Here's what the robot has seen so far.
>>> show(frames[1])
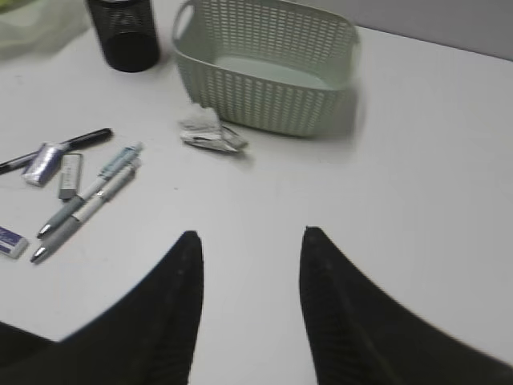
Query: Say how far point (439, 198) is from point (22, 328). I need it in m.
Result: 0.426 m.
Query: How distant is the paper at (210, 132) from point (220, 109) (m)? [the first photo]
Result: 0.032 m.
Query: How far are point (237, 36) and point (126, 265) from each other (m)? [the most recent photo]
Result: 0.331 m.
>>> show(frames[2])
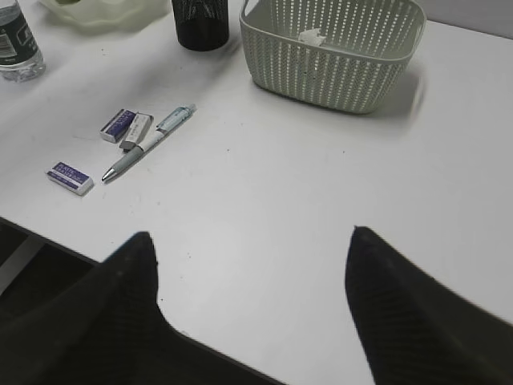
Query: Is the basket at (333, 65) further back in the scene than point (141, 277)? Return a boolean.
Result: True
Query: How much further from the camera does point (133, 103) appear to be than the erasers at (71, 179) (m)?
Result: 0.088 m.
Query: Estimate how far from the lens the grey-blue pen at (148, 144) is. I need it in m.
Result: 0.442 m.
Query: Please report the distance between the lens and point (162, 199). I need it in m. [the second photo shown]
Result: 0.404 m.
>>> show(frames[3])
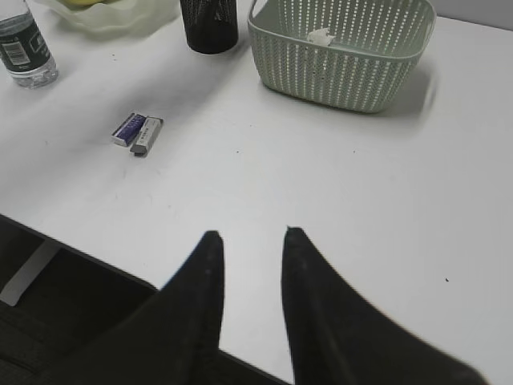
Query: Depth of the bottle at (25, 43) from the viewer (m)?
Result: 0.478 m.
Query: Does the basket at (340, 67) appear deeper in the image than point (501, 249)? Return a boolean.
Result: True
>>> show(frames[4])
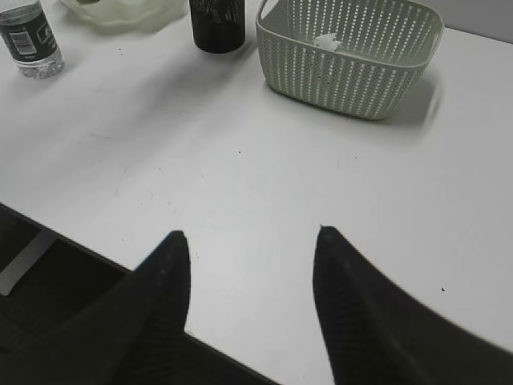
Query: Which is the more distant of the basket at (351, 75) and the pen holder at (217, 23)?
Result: The pen holder.
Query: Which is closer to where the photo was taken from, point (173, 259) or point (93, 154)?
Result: Point (173, 259).
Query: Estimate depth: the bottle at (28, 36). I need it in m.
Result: 0.477 m.
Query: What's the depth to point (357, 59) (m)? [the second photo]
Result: 0.414 m.
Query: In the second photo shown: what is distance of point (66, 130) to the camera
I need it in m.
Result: 0.463 m.
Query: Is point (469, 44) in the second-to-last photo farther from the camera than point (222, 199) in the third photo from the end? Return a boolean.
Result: True
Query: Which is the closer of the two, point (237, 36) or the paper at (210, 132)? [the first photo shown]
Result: The paper at (210, 132).
